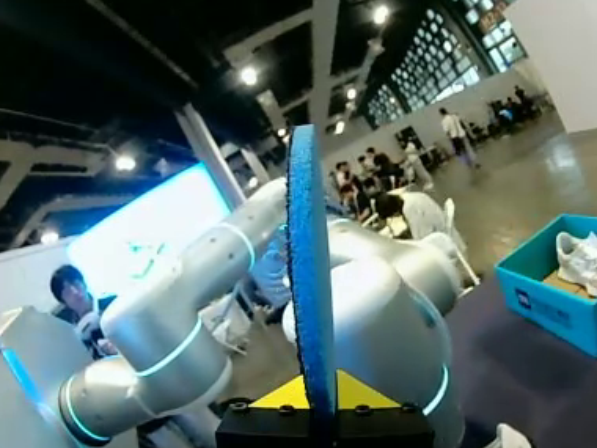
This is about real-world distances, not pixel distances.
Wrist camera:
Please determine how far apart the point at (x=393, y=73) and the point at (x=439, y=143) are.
The segment joining the point at (x=393, y=73) and the point at (x=439, y=143) has a length of 2.03 m.
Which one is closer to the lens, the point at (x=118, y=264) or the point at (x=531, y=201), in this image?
In the depth comparison of the point at (x=118, y=264) and the point at (x=531, y=201), the closer one is the point at (x=118, y=264).
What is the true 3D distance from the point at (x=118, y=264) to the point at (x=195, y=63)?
A string stretched from the point at (x=118, y=264) to the point at (x=195, y=63) would measure 4.94 m.
